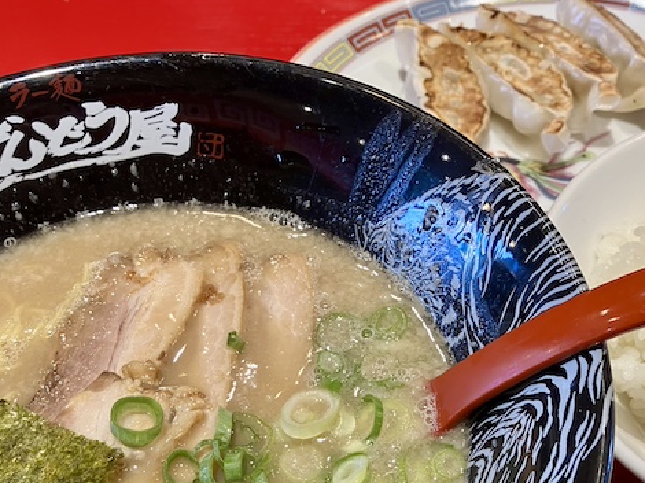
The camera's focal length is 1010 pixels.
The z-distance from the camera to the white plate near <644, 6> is 49.0 centimetres.
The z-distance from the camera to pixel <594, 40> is 47.1 centimetres.
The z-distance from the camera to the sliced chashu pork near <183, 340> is 33.5 centimetres.
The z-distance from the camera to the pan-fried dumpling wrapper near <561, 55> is 45.7 centimetres.
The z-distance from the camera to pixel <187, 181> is 36.5 centimetres.
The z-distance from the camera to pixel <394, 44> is 47.4 centimetres.
